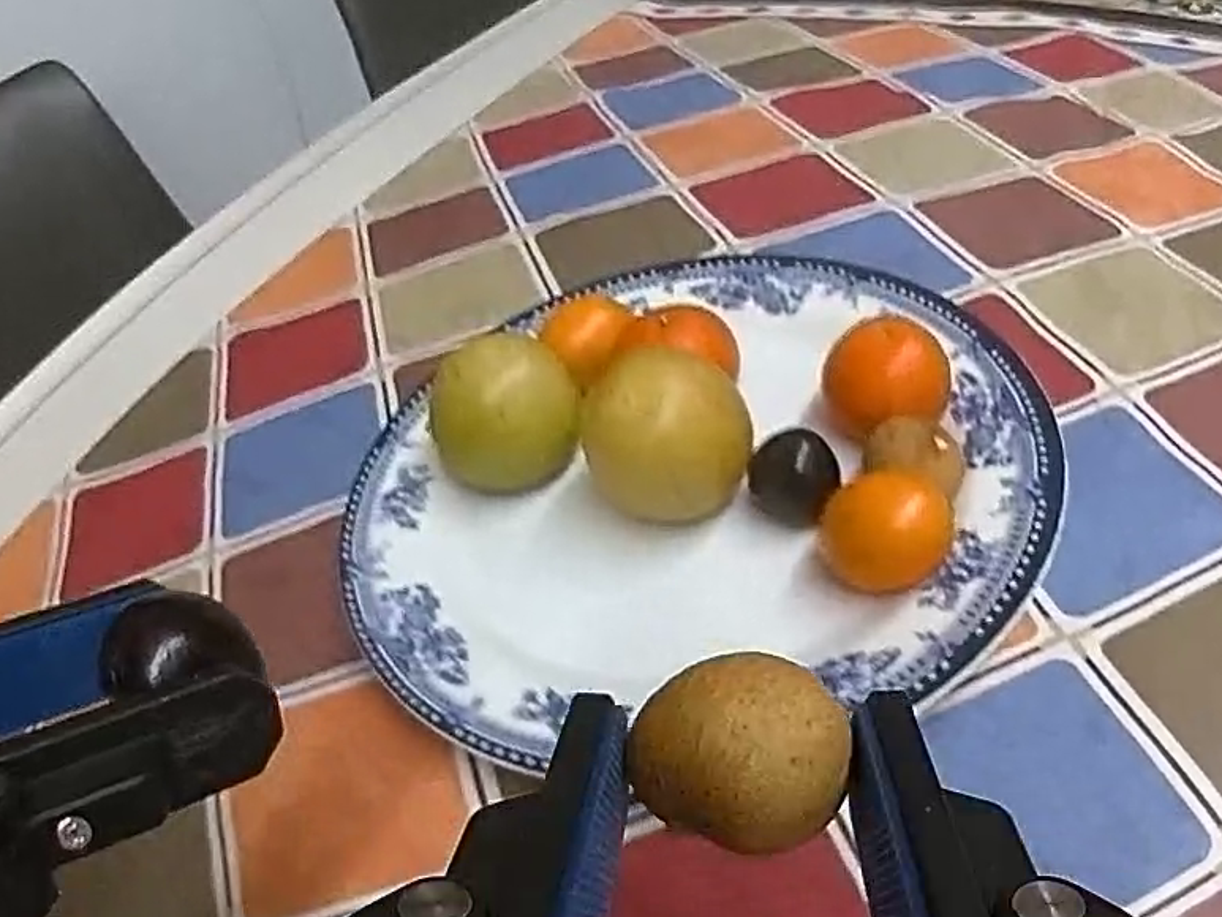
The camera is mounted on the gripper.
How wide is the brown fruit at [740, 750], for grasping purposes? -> 2.6 centimetres
